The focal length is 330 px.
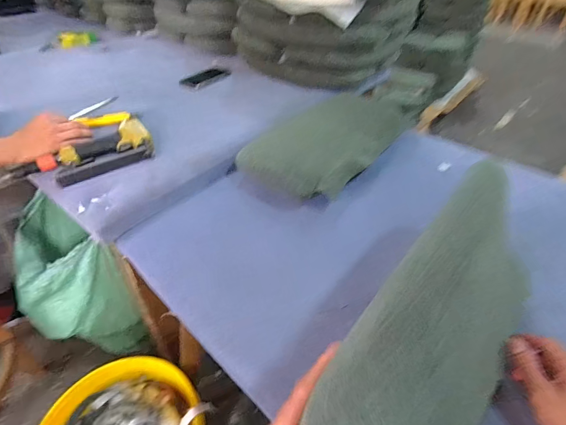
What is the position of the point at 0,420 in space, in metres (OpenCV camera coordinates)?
(-0.856, 0.629, 1.016)

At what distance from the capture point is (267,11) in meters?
0.94

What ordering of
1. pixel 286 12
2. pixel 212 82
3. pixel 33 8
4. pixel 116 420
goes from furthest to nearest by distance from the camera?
1. pixel 33 8
2. pixel 212 82
3. pixel 286 12
4. pixel 116 420

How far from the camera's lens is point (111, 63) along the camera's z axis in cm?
113.7

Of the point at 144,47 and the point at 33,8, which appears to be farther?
the point at 33,8

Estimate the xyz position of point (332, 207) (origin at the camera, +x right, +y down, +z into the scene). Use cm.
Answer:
(9.2, -0.9, 62.8)

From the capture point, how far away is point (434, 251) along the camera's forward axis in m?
0.29

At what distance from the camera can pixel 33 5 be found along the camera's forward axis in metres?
1.77

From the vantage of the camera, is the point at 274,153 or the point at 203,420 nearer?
the point at 274,153

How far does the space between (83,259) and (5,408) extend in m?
0.75

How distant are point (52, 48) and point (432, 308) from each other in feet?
4.92

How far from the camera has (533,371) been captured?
1.228ft

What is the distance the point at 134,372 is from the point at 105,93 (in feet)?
2.45

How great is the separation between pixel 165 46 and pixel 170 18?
115 mm

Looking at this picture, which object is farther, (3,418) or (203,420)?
(3,418)

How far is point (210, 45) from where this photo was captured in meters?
1.25

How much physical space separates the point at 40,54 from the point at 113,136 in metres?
0.75

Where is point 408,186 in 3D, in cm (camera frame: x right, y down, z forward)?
(27.4, -5.6, 73.2)

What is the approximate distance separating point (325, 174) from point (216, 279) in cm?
27.7

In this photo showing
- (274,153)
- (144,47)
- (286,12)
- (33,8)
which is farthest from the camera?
(33,8)

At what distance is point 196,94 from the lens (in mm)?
956

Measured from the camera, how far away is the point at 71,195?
2.093 feet

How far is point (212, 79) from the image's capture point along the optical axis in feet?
3.38
